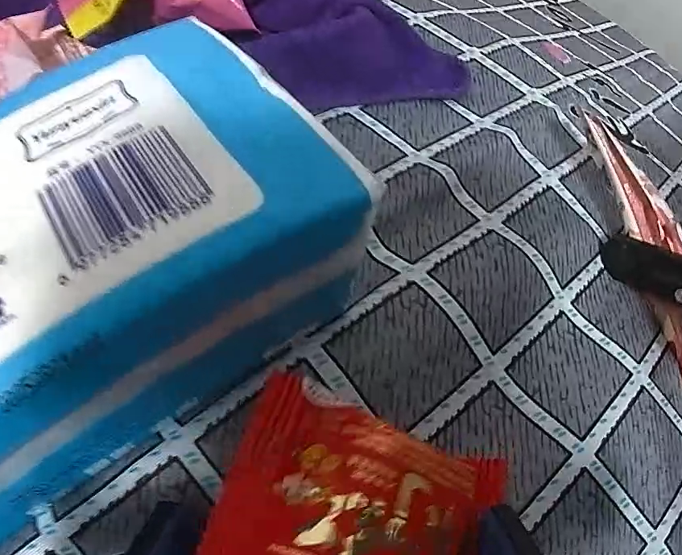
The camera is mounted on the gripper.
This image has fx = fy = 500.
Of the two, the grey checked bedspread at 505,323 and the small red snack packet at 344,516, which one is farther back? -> The grey checked bedspread.
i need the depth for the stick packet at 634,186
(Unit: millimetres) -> 164 millimetres.
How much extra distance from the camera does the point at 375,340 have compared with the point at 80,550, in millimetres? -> 43 millimetres.
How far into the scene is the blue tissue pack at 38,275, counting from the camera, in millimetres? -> 77 millimetres.
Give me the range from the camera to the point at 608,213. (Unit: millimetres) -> 186 millimetres.
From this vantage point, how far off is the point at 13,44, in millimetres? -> 142 millimetres.
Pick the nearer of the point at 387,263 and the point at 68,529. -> The point at 68,529.
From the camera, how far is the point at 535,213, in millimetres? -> 178 millimetres.
